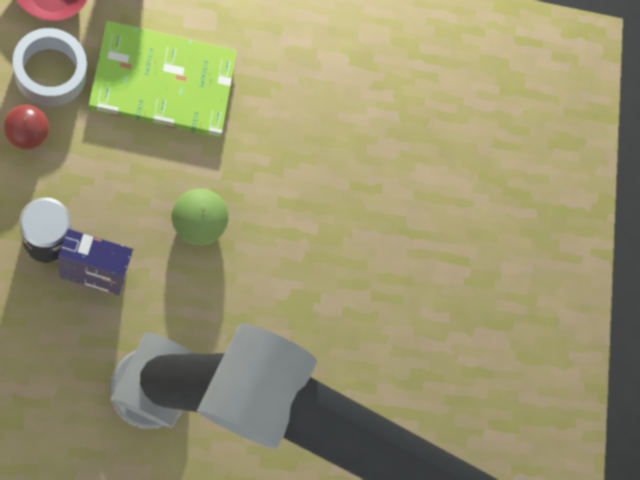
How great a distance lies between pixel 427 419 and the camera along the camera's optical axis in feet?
5.219

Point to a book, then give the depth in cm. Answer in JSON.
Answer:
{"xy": [162, 79], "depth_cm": 158.2}

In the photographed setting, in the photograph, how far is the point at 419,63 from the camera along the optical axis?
170.7 centimetres

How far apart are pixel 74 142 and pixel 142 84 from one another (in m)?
0.130

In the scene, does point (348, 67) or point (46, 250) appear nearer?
point (46, 250)

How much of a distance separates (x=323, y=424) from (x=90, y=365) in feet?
1.878

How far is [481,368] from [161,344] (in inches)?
20.94

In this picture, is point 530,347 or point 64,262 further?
point 530,347

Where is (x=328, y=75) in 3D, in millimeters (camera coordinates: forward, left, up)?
(1668, -13, 255)

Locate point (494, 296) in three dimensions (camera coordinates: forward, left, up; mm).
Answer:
(1654, -269, -87)

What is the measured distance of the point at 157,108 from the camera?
157.2cm

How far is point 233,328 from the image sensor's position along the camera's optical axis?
1.554m

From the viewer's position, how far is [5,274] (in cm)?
149.8

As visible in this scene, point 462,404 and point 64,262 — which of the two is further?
point 462,404

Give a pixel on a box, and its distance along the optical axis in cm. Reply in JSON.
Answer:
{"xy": [94, 262], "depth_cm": 136.4}

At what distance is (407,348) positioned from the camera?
5.270 ft

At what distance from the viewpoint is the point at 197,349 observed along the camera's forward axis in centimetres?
153.6

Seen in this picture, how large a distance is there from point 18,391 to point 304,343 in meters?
0.407

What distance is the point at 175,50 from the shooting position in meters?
1.596
